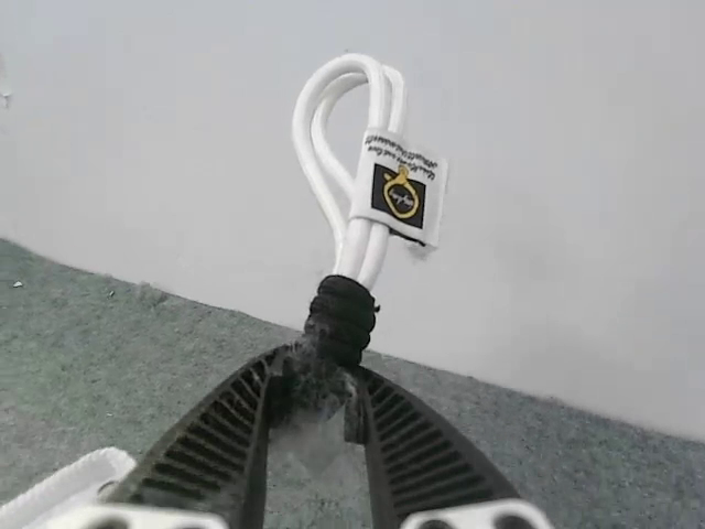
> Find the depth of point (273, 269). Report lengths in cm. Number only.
46.2
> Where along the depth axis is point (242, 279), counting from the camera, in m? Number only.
0.478
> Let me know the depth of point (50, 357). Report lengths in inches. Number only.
16.8
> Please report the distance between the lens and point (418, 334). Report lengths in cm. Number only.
45.6
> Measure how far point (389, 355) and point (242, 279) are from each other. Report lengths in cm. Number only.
15.8
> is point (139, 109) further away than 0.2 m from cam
Yes.
